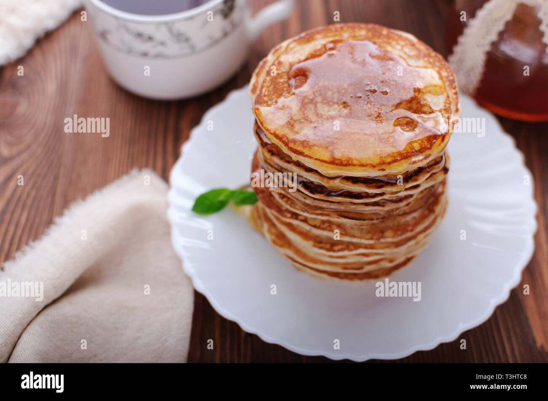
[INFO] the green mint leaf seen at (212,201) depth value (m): 0.454
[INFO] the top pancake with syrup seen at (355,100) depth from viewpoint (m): 0.381
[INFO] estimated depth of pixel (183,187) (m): 0.465
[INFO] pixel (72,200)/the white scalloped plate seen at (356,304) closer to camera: white scalloped plate seen at (356,304)
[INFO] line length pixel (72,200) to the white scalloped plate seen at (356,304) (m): 0.200
